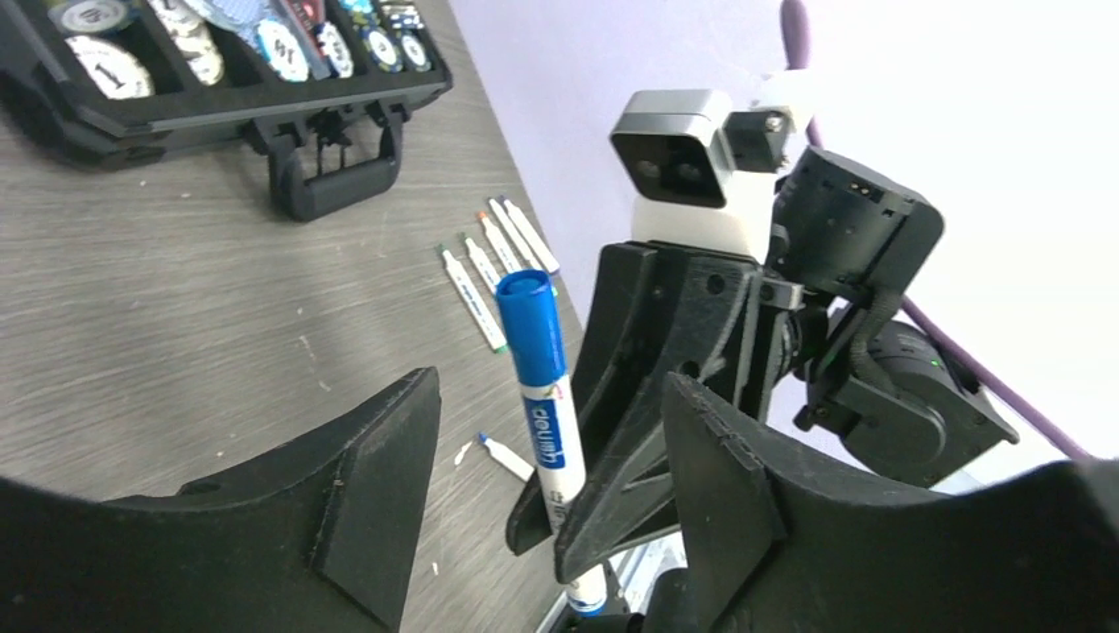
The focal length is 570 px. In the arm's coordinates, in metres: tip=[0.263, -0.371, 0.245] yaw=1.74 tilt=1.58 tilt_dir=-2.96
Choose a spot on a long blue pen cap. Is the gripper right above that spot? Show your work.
Long blue pen cap: at (525, 300)
Where the gripper would land: (127, 552)
Gap right in the image ≈ -0.016 m, ignoring height (the point only appears right of the landing spot because of the viewpoint)
Gap up in the image ≈ 0.017 m
Image right, in the arm's axes = (cos(yaw), sin(yaw)) = (cos(1.74), sin(1.74)) = (-0.168, 0.986)
Image up, in the arm's axes = (-sin(yaw), cos(yaw)) = (-0.986, -0.168)
Move = gap right · image right + gap up · image up = -0.016 · (-0.168, 0.986) + 0.017 · (-0.986, -0.168) = (-0.014, -0.019) m
New position = tip + move = (0.263, -0.371) + (-0.014, -0.019) = (0.249, -0.390) m
Distance to move = √((-0.014)² + (-0.019)²) = 0.024 m
Lined up (within 0.02 m)? 0.024 ≥ 0.02, so no
